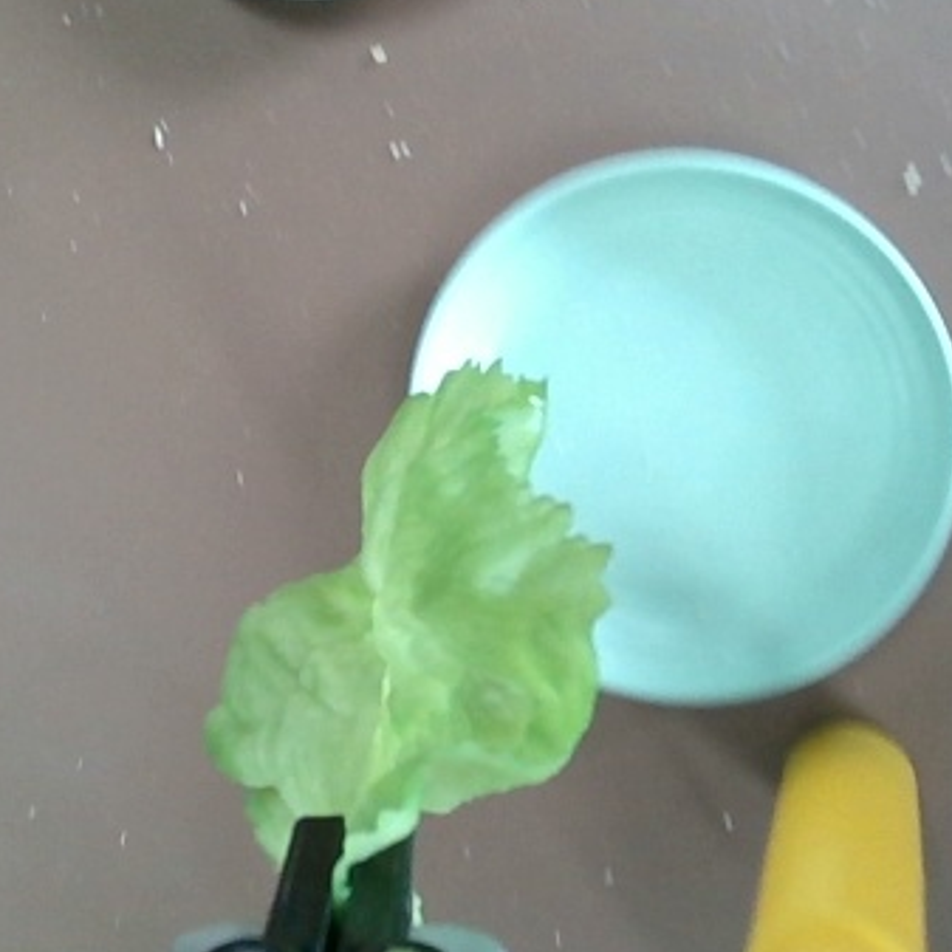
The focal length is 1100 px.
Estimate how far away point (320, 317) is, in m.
0.463
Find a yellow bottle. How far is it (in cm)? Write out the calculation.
Pixel: (840, 894)
Edge pixels: (752, 918), (925, 918)
Span in the image = 925 - 752 = 173 px
Real span ≈ 4.9 cm
Depth = focal length * real span / span in the image = 1100 * 4.9 / 173 = 31.2 cm
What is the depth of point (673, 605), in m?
0.422
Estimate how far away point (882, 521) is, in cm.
38.2
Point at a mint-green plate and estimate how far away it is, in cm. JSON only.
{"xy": [733, 427], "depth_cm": 40.3}
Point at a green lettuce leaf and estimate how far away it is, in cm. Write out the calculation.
Pixel: (416, 637)
Edge pixels: (342, 571), (574, 746)
Span in the image = sqrt((574 - 342)^2 + (746 - 571)^2) = 291 px
Real span ≈ 4.3 cm
Depth = focal length * real span / span in the image = 1100 * 4.3 / 291 = 16.3 cm
